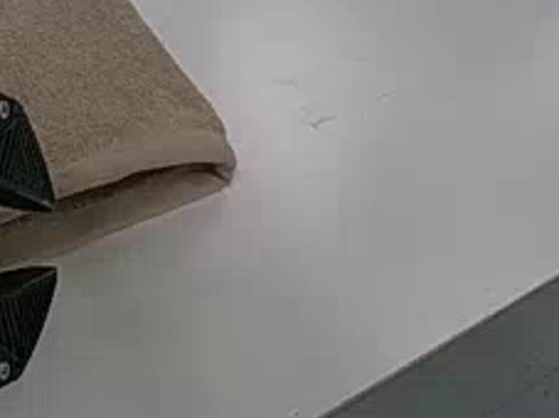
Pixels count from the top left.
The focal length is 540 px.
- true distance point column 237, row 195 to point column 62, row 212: 82 millimetres
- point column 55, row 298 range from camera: 203 millimetres
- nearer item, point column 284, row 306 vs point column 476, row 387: point column 284, row 306
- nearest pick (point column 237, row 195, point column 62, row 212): point column 62, row 212
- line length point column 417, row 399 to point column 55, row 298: 1034 millimetres
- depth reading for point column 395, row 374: 223 millimetres
